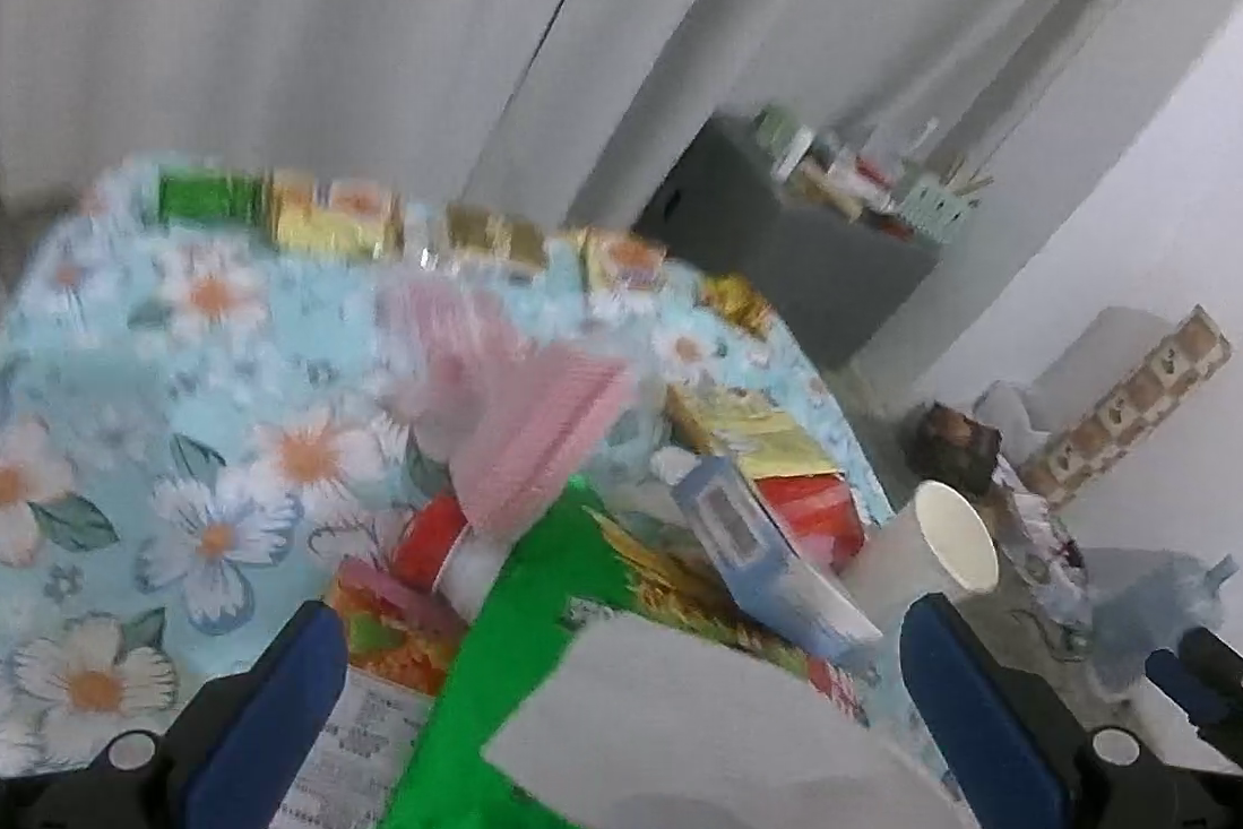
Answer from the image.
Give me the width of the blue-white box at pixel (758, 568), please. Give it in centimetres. I'd estimate 3.2 cm.
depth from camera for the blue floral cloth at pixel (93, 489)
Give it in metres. 0.225 m from the camera.
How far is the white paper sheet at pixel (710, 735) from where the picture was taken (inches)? The depth is 7.7 in.
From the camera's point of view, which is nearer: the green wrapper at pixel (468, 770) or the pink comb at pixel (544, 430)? It's the green wrapper.
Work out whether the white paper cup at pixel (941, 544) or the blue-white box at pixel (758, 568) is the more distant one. The more distant is the white paper cup.
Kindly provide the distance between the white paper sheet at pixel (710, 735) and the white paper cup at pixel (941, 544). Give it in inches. The distance is about 9.6 in.
